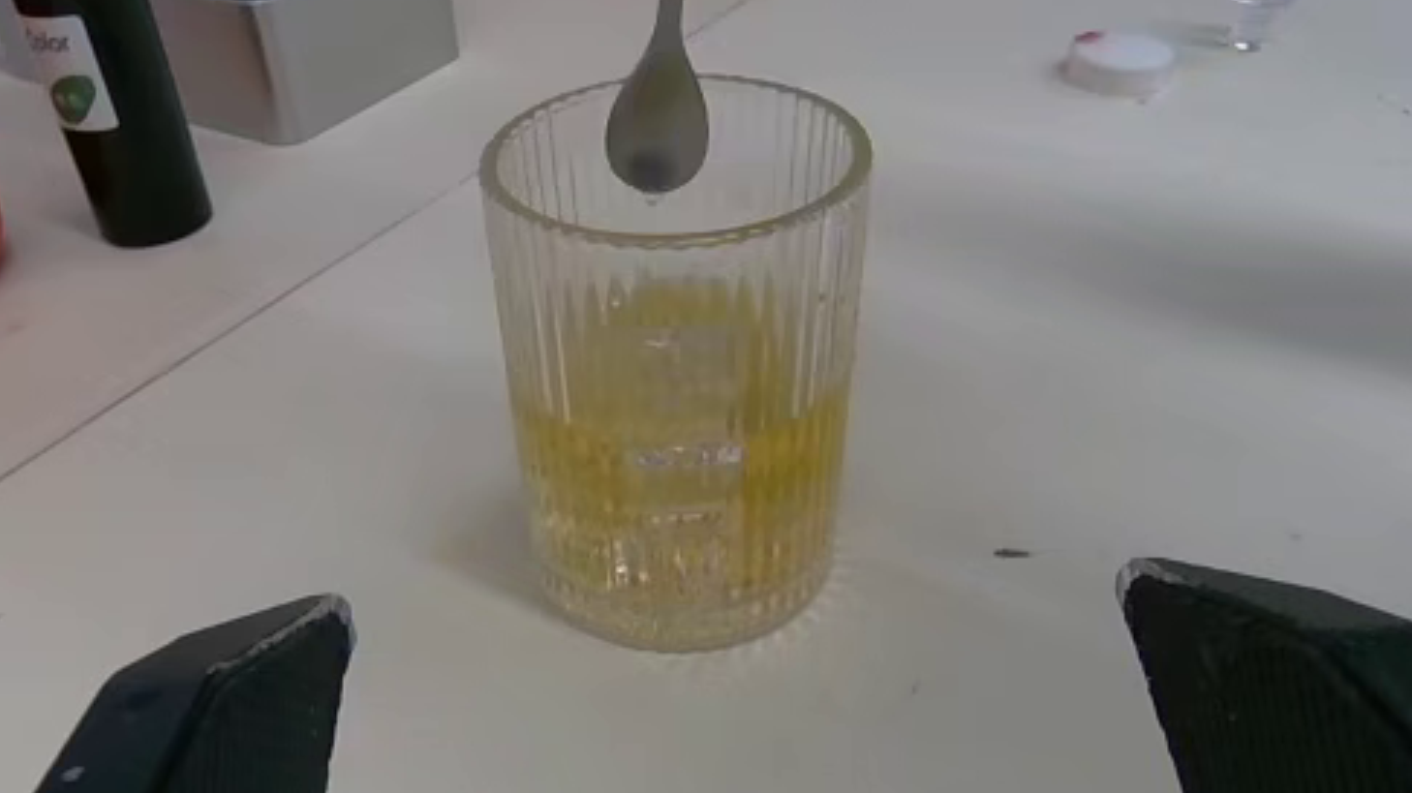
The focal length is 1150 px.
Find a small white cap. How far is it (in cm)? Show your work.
Location: (1108, 62)
Edges: (1068, 59), (1172, 70)
Span in pixels = √((1172 − 1068)² + (70 − 59)²) = 105 px
True span ≈ 3.7 cm
Depth = focal length × true span ÷ span in pixels = 1150 × 3.7 ÷ 105 = 40.5 cm
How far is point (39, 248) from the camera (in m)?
0.390
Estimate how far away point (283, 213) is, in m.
0.397
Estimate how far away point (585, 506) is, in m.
0.215
